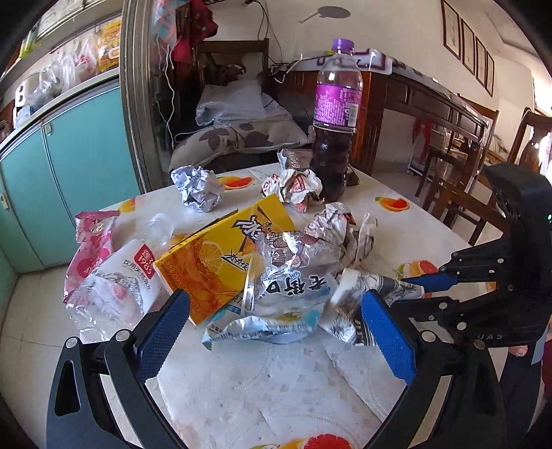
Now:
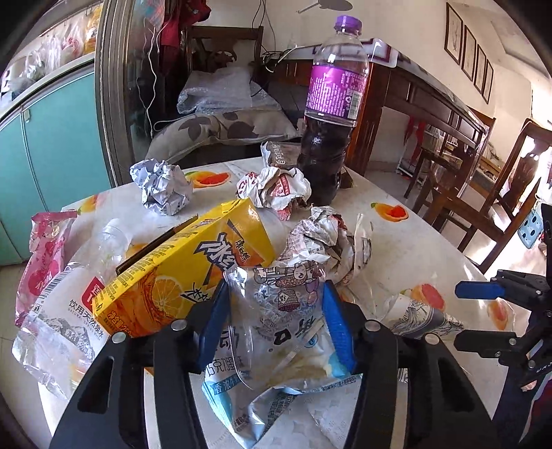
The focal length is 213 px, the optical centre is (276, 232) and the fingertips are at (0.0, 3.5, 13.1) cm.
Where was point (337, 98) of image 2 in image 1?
[338, 111]
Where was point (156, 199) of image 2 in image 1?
[195, 198]
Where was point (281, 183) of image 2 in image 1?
[297, 181]
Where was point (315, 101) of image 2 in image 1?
[321, 113]
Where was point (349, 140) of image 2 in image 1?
[351, 144]
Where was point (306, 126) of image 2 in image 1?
[315, 135]
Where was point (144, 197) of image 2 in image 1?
[184, 197]
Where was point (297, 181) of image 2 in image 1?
[311, 179]
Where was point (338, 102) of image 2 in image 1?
[339, 114]
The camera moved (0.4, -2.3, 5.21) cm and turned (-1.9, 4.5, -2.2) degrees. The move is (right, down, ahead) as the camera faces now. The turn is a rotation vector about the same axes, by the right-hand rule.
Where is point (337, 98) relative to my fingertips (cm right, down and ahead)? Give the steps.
In image 1: (338, 111)
Lens distortion: too large to triangulate
Estimated depth ≈ 18.3 cm
Right of the camera ≈ 6.3 cm
Down from the camera ≈ -13.9 cm
From the fingertips = (right, down, depth) - fingertips = (6.3, -13.9, 18.3) - (0.0, 3.5, 13.1) = (6.3, -17.4, 5.2) cm
Between the fingers? no
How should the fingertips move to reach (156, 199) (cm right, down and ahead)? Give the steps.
In image 1: (195, 198)
Lens distortion: too large to triangulate
Estimated depth ≈ 20.6 cm
Right of the camera ≈ -13.2 cm
Down from the camera ≈ -3.7 cm
From the fingertips = (right, down, depth) - fingertips = (-13.2, -3.7, 20.6) - (0.0, 3.5, 13.1) = (-13.2, -7.2, 7.5) cm
Between the fingers? no
